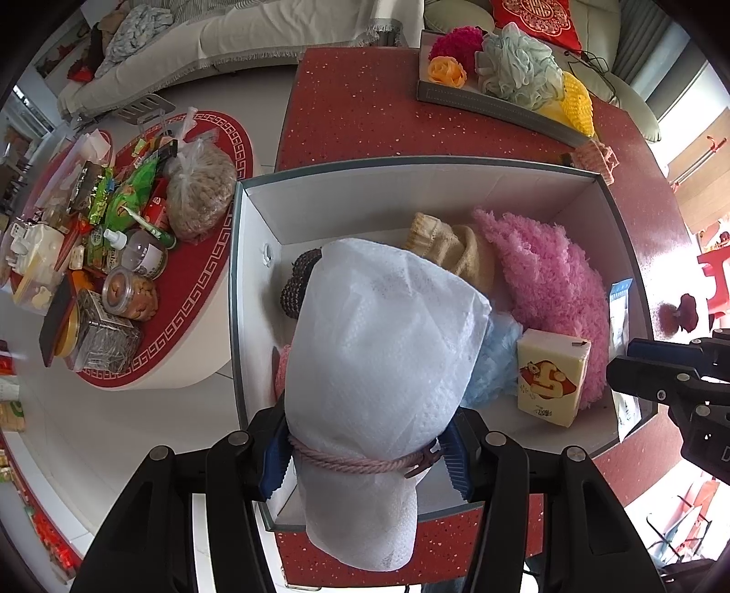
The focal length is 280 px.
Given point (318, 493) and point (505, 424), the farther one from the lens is point (505, 424).
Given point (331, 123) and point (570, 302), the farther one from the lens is point (331, 123).
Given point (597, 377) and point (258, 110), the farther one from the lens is point (258, 110).
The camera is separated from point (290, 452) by 8.9 cm.
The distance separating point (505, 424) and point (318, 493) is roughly 19.2 cm.
